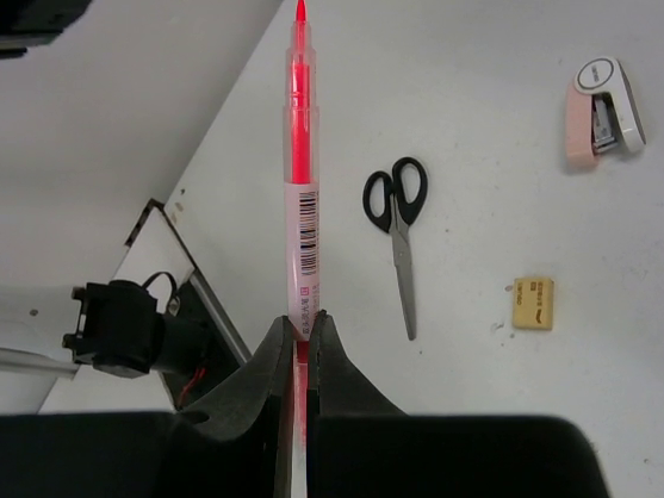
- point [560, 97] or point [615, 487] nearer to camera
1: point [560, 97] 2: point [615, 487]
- 2
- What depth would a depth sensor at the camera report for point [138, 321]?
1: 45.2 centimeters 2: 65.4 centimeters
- 1
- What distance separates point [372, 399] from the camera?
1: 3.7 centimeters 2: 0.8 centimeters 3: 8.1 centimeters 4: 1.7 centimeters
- 3
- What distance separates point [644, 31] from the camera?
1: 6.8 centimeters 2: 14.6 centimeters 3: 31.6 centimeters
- 3
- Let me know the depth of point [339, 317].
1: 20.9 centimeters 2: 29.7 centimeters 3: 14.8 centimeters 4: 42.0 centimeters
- 4
